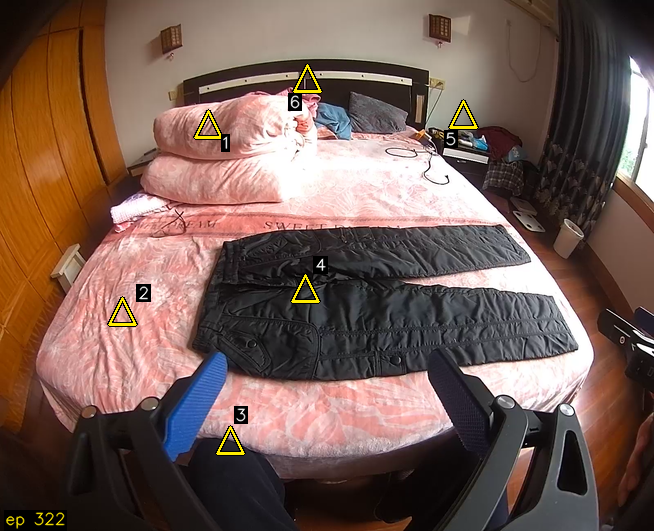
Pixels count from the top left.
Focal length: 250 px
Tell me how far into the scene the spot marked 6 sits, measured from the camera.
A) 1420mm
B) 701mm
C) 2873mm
A) 1420mm
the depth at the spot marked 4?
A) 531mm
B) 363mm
A) 531mm
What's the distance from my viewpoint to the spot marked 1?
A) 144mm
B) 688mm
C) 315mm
B) 688mm
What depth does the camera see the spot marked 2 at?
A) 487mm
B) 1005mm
A) 487mm
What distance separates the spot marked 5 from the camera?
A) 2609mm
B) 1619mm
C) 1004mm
B) 1619mm
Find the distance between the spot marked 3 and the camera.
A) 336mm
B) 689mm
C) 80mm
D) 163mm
A) 336mm
